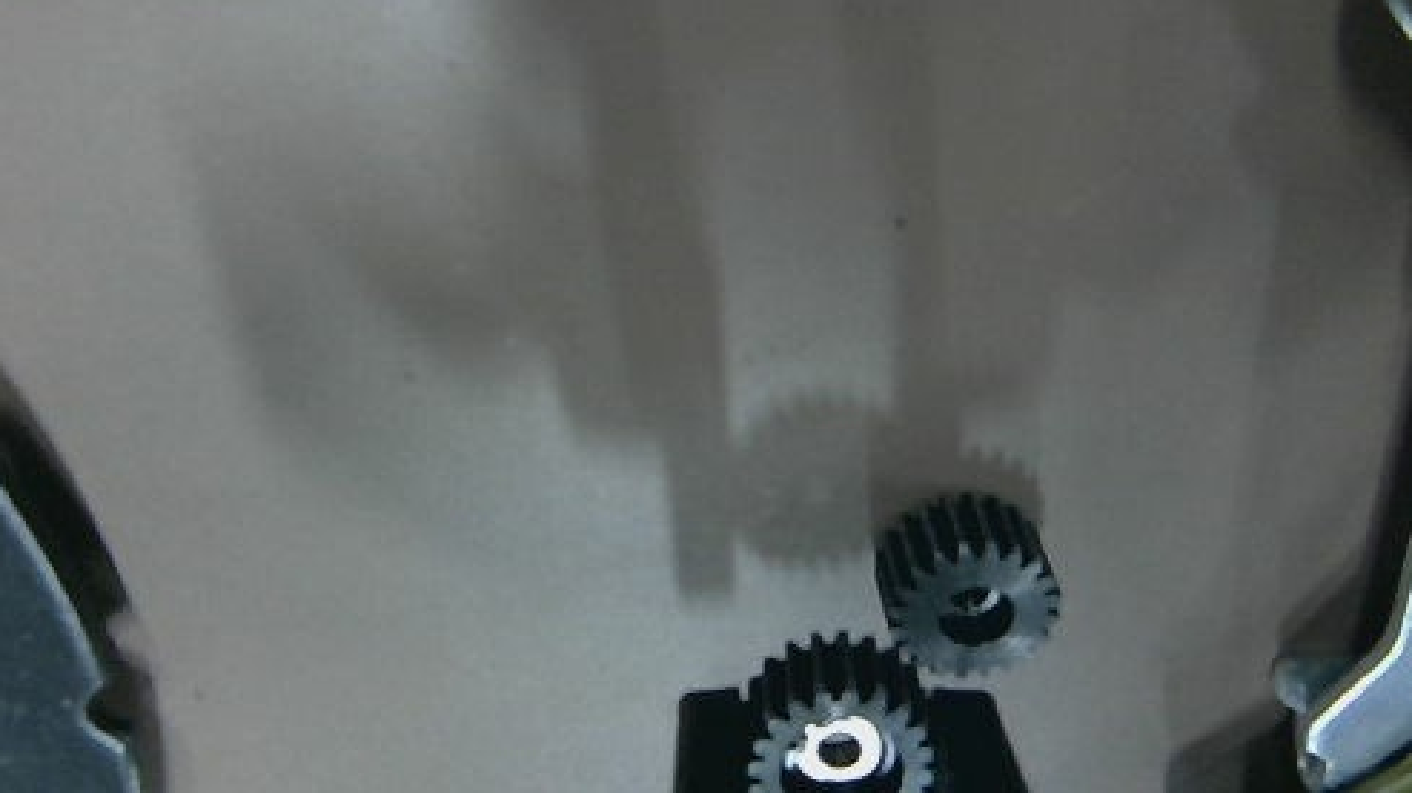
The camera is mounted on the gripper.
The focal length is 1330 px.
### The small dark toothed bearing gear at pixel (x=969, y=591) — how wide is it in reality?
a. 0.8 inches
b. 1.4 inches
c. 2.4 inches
a.

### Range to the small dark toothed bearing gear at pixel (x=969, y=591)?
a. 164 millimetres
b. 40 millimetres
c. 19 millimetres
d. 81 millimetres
a.

